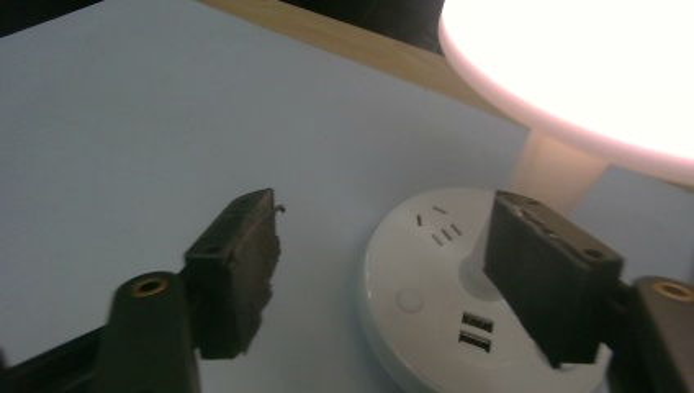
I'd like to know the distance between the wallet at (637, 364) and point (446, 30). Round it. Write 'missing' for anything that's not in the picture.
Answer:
missing
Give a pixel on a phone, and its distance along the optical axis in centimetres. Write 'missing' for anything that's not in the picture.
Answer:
missing
